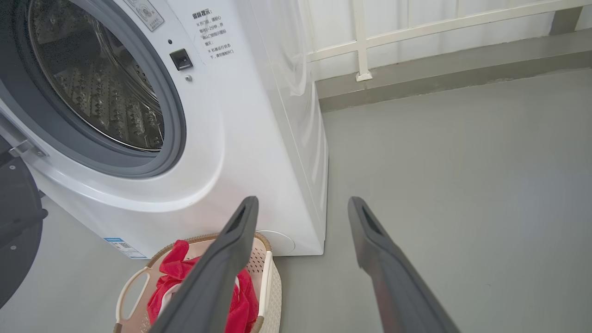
Prompt: What's the straight distance from the point at [519, 169] over to the point at [212, 38] (centimetres)? Round it. Leave out the unit.
Response: 72

Prompt: In the actual world, the point at [524, 74] is how far from the point at [266, 314] (centimetres)? Round it. Leave out the unit.
Response: 121

Prompt: How far off is the point at [138, 15] from the point at [51, 287] (centimetres)? Round it. Leave out the unit.
Response: 93

Prompt: What's the depth to the point at [78, 275] (centimetres)? Round it. Leave out the unit.
Response: 70

Prompt: distance from camera to the point at [138, 15] (centimetres)? Round it. Leave out the unit.
Response: 25

Prompt: From the camera, how far is the point at [266, 314] (centimetres)? Round it. Leave out the unit.
Response: 35

